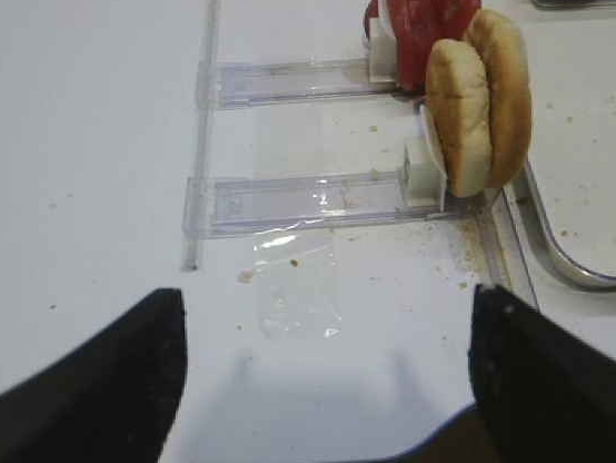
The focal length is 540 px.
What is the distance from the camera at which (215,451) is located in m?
0.263

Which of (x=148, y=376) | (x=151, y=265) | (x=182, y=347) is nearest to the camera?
(x=148, y=376)

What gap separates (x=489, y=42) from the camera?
252 millimetres

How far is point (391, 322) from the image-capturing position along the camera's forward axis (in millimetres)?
289

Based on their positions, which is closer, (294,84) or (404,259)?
(404,259)

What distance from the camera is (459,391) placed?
0.269 meters

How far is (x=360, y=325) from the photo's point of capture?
28.9 cm

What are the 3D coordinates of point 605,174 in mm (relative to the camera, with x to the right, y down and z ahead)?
(179, -34, 323)

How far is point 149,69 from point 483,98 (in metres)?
0.250

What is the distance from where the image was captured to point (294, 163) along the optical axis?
0.345 meters

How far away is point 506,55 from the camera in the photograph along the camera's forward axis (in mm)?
241

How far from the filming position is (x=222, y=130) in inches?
14.22

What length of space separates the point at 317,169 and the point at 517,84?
0.453 feet

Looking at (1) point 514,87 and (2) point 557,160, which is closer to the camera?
(1) point 514,87

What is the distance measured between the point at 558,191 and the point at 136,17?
335 mm

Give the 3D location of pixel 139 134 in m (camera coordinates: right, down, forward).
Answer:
(-0.112, -0.065, 0.364)

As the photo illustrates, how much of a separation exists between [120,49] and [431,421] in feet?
1.094

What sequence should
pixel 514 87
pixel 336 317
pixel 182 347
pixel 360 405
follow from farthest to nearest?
pixel 336 317, pixel 360 405, pixel 514 87, pixel 182 347

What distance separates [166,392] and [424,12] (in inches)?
11.51

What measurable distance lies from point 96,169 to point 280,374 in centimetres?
17.9

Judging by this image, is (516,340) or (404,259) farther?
(404,259)

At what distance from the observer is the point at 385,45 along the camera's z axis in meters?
0.334

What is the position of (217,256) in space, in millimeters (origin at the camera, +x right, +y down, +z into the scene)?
(-52, 14, 314)
